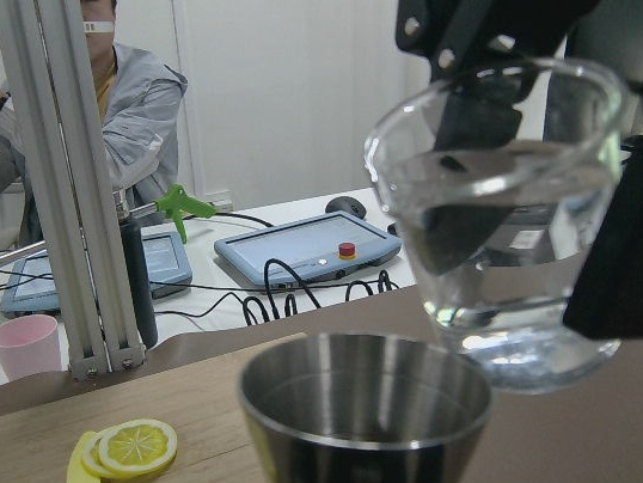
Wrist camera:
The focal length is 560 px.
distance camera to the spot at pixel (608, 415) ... 0.466 meters
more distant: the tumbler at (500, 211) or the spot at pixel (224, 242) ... The spot at pixel (224, 242)
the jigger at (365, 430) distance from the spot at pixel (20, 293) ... 0.872 meters
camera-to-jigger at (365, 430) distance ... 0.155 meters
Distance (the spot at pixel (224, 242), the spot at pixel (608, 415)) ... 0.740 meters
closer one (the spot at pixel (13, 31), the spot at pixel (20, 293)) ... The spot at pixel (13, 31)
